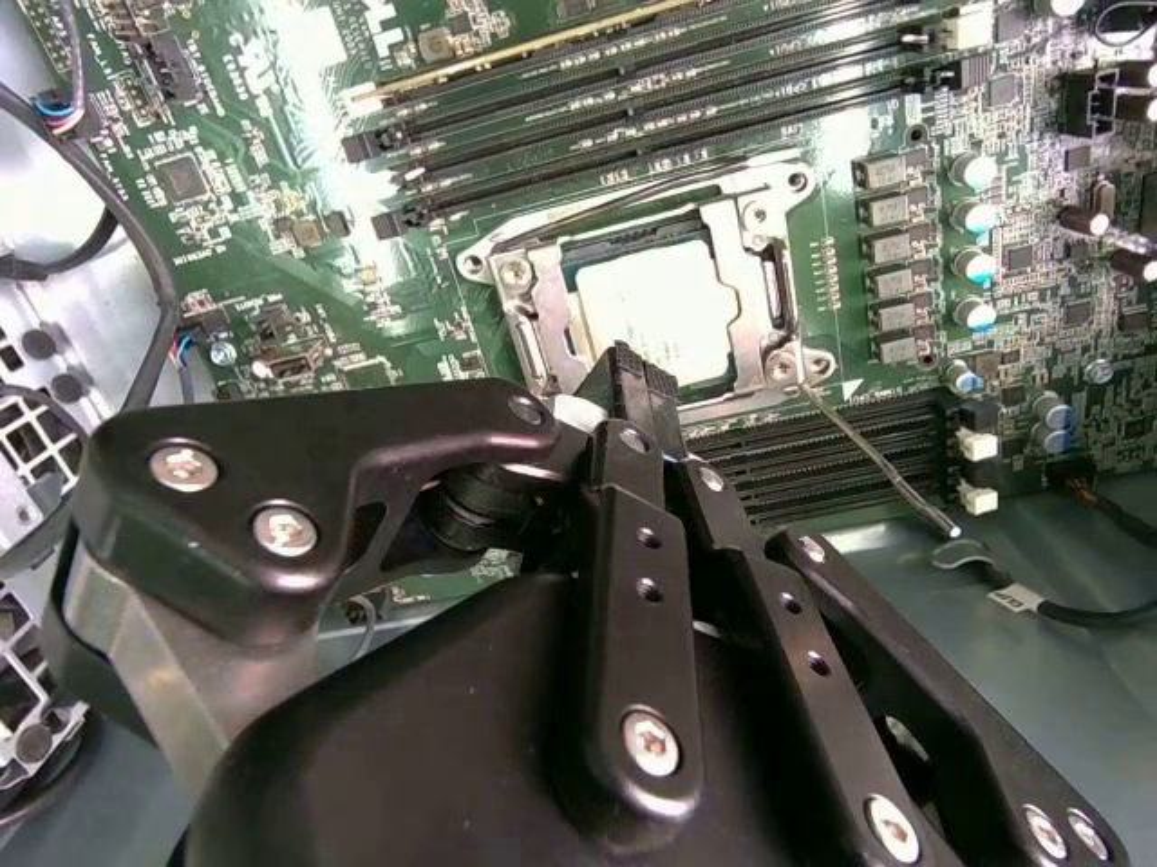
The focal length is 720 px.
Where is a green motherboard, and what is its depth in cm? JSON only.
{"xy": [358, 176], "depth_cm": 20.0}
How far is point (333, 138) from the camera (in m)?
0.20
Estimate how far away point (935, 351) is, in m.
0.21
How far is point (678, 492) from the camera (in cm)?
12.9
